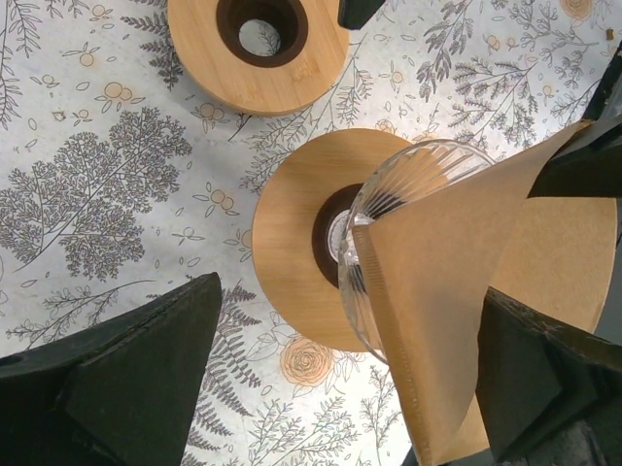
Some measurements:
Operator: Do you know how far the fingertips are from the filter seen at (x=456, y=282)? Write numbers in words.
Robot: Forty-three millimetres.
